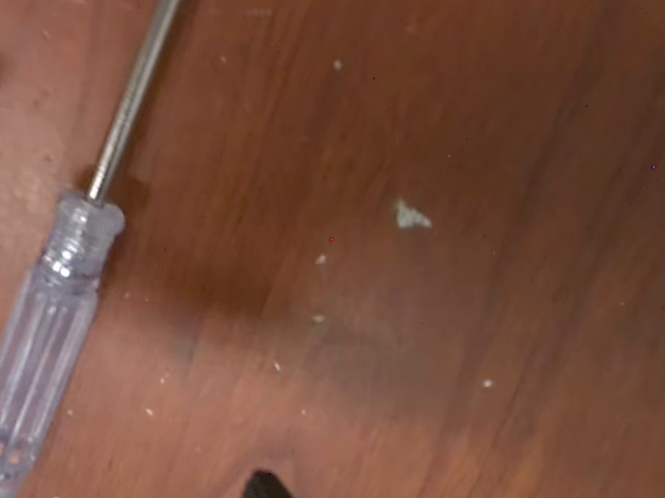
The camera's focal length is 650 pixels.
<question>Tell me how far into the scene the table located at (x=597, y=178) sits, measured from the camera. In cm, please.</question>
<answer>15.2</answer>
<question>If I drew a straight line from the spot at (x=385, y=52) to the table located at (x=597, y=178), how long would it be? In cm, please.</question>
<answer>4.6</answer>
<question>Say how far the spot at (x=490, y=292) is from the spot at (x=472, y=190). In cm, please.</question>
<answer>2.1</answer>
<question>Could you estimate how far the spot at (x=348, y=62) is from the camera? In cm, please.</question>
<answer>13.7</answer>
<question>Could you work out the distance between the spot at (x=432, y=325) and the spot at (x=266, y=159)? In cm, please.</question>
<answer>4.8</answer>
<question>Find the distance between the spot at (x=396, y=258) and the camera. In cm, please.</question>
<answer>15.2</answer>
